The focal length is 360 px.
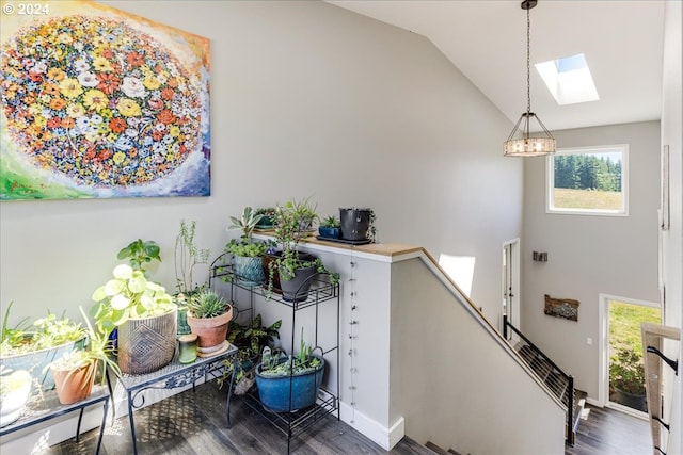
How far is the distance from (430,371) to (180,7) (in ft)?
8.83

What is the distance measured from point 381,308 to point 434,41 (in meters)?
3.96

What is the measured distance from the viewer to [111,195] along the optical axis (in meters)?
2.01

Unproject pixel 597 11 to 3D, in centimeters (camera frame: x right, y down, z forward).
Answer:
(251, -213, 353)

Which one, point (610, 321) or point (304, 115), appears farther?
point (610, 321)

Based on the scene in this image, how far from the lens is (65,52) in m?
1.82

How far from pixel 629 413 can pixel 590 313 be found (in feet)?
5.95

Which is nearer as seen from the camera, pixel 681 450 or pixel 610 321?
pixel 681 450

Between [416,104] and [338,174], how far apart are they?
161cm

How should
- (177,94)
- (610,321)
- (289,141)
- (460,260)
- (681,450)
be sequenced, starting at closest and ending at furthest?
(681,450) < (177,94) < (289,141) < (460,260) < (610,321)

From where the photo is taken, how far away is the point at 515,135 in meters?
7.14

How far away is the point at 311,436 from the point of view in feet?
6.22

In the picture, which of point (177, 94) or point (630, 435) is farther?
point (630, 435)

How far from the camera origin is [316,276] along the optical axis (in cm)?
196

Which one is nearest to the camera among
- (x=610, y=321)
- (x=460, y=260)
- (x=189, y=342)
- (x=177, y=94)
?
(x=189, y=342)

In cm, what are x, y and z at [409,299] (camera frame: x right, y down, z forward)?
(36, 38, 188)

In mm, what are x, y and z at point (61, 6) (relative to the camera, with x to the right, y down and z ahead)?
(-1412, -1113, 1806)

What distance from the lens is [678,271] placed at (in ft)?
5.34

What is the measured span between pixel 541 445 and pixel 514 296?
410cm

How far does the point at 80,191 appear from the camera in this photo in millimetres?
1904

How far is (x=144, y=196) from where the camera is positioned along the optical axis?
2.12 metres

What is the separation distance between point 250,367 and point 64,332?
1.00 metres

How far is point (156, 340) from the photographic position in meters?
1.73
